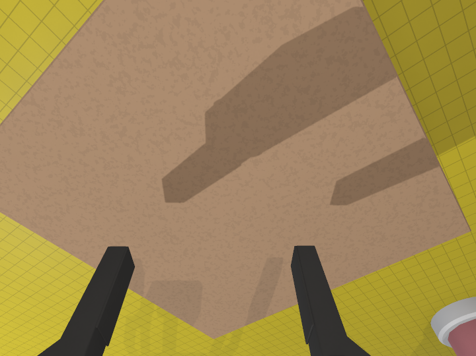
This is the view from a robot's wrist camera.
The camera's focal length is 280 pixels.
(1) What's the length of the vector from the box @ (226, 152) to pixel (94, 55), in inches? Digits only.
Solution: 2.6
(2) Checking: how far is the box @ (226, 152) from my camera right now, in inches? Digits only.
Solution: 5.3
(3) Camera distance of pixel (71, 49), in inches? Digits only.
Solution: 4.3
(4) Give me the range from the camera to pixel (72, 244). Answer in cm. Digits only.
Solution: 17.1
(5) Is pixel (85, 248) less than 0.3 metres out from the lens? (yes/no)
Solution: yes
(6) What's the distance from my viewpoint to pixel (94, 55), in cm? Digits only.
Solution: 11.1
